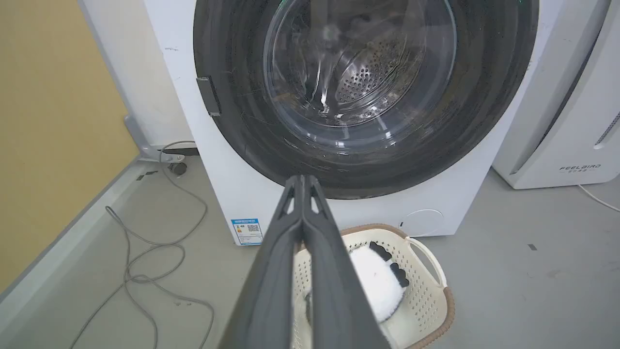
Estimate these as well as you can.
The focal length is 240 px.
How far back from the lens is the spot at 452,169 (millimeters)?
Depth: 499 mm.

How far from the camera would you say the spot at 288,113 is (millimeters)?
Approximately 445 mm.

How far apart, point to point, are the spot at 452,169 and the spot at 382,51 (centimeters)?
It's about 29.0 cm.

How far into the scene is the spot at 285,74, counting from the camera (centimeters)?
Somewhere near 41.0 cm.

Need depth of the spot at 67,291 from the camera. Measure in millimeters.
Its depth is about 626 mm.

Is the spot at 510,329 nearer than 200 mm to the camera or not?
No

